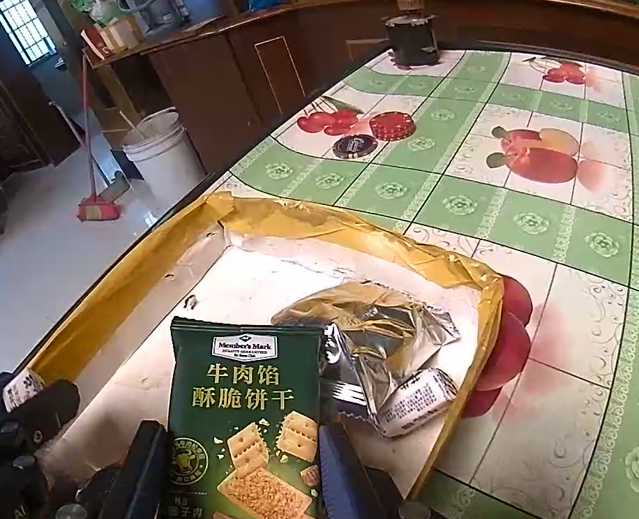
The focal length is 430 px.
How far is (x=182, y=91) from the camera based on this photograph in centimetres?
150.3

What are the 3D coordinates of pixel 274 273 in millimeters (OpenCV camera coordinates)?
(-27, 9, 256)

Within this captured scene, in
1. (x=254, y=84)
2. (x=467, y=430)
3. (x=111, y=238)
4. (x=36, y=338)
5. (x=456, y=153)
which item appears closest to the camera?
(x=467, y=430)

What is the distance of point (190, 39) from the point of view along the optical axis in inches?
50.91

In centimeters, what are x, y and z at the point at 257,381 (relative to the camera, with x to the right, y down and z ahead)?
(-1.8, 3.6, 12.2)

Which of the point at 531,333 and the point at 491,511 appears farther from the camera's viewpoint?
the point at 531,333

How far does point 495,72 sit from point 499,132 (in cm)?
15.1

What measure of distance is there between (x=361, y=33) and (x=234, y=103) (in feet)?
1.71

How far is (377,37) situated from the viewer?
116.1cm

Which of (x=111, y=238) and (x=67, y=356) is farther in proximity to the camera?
(x=111, y=238)

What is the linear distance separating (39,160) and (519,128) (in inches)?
154.29

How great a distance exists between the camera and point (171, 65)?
1.43 meters

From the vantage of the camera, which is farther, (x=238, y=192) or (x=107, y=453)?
(x=238, y=192)

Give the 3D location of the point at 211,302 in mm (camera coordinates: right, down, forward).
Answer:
(-65, 25, 251)

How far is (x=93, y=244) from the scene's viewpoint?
1.89 m

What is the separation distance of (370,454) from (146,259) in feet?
0.54

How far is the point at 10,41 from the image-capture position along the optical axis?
253.0 centimetres

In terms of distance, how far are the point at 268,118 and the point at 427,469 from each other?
145.6 cm

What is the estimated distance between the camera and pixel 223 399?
11.6 centimetres

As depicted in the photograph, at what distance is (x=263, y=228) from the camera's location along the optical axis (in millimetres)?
251

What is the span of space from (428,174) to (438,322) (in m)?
0.15

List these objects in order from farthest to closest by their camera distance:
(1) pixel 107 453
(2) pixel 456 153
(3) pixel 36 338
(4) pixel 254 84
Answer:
(3) pixel 36 338 → (4) pixel 254 84 → (2) pixel 456 153 → (1) pixel 107 453

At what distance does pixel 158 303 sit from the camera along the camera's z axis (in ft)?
0.81
